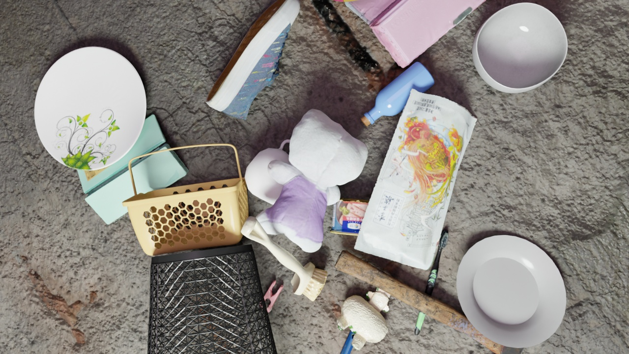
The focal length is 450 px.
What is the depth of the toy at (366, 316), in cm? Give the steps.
Endpoints: (388, 293), (341, 353)
Actual size ~ 12.9 cm
Apparent size = sqrt((388 - 341)**2 + (353 - 293)**2) = 76 px
Depth = focal length * actual size / apparent size = 450 * 12.9 / 76 = 76.4 cm
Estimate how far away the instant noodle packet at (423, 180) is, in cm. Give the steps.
Endpoints: (443, 97), (392, 261)
Actual size ~ 27.6 cm
Apparent size = sqrt((443 - 392)**2 + (261 - 97)**2) = 172 px
Depth = focal length * actual size / apparent size = 450 * 27.6 / 172 = 72.2 cm
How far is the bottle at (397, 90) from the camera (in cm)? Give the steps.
Endpoints: (363, 123), (427, 70)
Actual size ~ 13.8 cm
Apparent size = sqrt((427 - 363)**2 + (123 - 70)**2) = 83 px
Depth = focal length * actual size / apparent size = 450 * 13.8 / 83 = 74.8 cm
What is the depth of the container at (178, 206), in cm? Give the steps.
Endpoints: (122, 204), (248, 204)
Actual size ~ 21.3 cm
Apparent size = 248 - 122 = 126 px
Depth = focal length * actual size / apparent size = 450 * 21.3 / 126 = 76.1 cm
